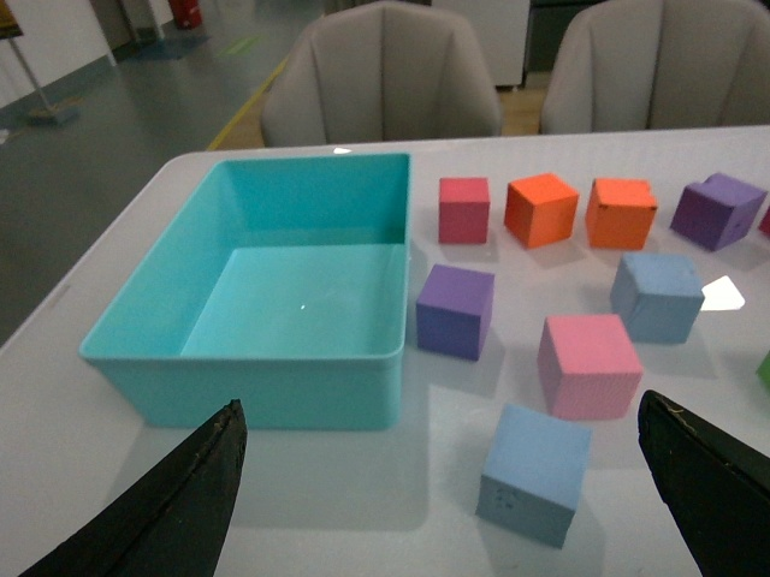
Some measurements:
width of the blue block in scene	83 millimeters.
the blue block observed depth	409 millimeters.
